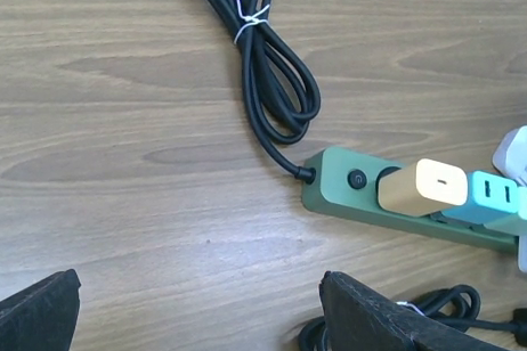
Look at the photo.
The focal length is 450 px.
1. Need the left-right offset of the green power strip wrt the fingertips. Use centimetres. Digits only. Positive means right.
8.9
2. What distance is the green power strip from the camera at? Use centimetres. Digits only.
32.8
